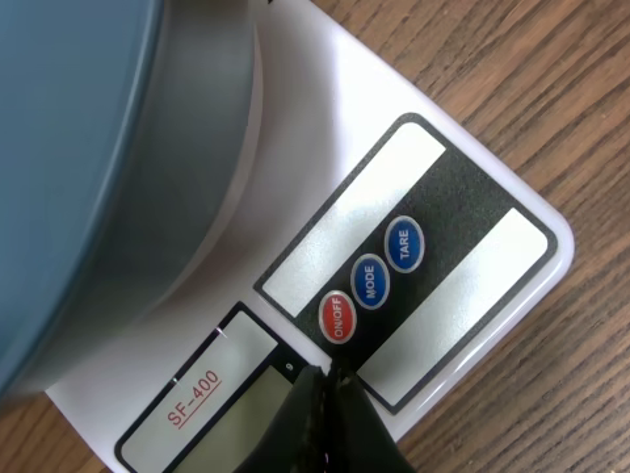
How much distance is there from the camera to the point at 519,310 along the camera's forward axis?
114 mm

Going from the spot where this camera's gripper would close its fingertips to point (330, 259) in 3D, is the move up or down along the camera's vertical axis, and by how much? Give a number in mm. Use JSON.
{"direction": "up", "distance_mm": 27}

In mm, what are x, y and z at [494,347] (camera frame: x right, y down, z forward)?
(56, 34, 130)

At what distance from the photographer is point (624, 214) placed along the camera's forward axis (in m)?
0.120

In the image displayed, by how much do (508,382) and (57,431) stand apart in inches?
6.73

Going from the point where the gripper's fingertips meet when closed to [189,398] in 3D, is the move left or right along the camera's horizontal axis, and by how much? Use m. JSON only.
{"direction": "left", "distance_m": 0.042}

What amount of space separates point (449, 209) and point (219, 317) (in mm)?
74

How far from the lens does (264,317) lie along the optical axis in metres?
0.127

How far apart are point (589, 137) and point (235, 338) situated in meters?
0.121

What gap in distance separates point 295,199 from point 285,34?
0.156ft

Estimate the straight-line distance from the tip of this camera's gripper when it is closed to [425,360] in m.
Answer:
0.037

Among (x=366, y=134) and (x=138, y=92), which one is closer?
(x=138, y=92)

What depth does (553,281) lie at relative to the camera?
0.113 metres

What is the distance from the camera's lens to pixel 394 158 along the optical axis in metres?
0.117

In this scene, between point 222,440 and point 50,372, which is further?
point 222,440

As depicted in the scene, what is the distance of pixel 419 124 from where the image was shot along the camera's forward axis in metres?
0.115

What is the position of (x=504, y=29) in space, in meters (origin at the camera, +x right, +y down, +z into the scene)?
(0.059, -0.064, 0.129)

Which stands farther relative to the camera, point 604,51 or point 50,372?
point 604,51

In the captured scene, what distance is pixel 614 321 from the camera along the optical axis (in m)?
0.120

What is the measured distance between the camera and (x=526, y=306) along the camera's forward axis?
0.114 m

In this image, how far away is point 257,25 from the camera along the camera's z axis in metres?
0.125

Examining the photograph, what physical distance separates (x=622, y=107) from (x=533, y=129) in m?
0.025

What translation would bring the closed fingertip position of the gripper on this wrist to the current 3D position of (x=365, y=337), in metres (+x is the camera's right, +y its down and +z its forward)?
(0.011, -0.005, 0.027)

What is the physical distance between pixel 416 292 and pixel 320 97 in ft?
0.200

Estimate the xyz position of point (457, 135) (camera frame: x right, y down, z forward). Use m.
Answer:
(0.038, -0.027, 0.113)
